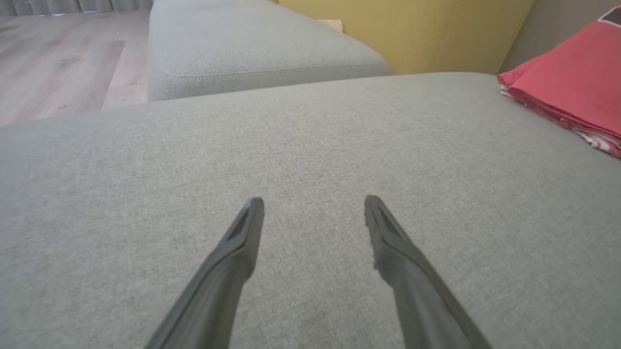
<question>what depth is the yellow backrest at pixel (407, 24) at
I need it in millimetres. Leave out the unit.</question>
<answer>633</answer>
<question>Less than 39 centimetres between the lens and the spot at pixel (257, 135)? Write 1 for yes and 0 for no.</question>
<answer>1</answer>
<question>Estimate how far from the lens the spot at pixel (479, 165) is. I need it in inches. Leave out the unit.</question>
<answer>8.4</answer>
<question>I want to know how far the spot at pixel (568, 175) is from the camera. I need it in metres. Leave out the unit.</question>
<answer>0.221</answer>
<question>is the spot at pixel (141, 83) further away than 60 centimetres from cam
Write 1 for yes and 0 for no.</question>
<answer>1</answer>
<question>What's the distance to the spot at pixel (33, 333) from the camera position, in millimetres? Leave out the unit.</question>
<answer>98</answer>
